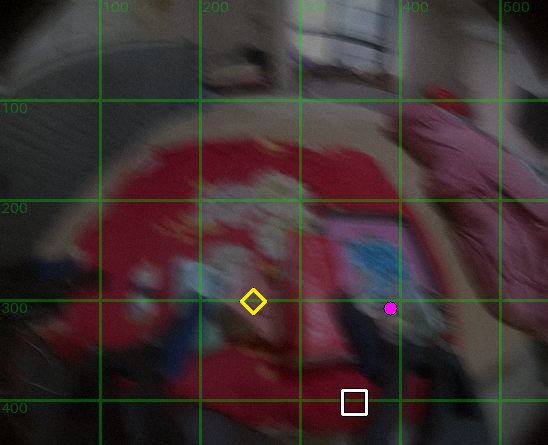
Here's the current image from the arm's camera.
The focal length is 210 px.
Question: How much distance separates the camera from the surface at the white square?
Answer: 0.212 m

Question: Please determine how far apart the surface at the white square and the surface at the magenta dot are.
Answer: 0.151 m

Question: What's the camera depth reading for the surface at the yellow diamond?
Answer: 0.257 m

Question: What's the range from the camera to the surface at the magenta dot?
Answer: 0.269 m

